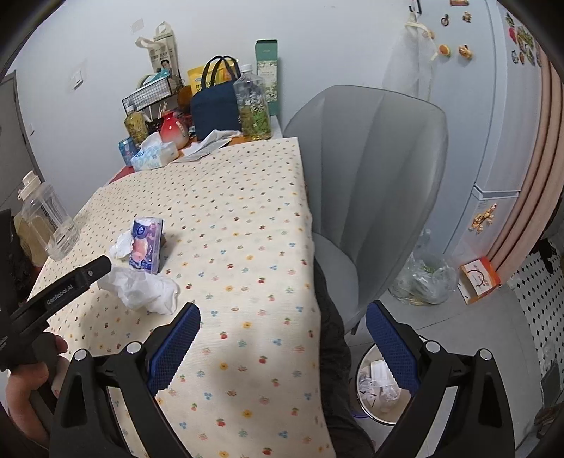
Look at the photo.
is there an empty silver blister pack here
No
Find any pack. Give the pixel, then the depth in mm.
x=146, y=245, 243 millimetres
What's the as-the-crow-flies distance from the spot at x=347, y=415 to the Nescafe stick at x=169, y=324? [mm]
This image doesn't seem to have a Nescafe stick in it.
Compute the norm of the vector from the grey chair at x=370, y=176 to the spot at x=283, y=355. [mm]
444 millimetres
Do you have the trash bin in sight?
Yes
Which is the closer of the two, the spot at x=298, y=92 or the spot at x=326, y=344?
The spot at x=326, y=344
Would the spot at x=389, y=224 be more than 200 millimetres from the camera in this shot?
Yes
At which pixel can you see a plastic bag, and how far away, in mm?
x=423, y=278, 794 millimetres
